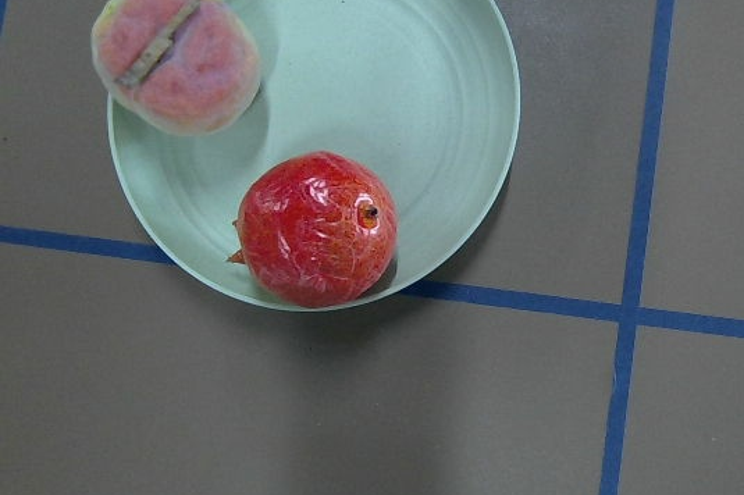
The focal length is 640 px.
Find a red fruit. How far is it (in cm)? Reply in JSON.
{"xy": [316, 220], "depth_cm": 30.4}
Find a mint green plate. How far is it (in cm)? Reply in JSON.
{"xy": [391, 71], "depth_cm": 38.1}
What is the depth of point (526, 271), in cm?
37.5
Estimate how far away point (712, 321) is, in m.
0.37
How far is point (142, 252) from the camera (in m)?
0.39
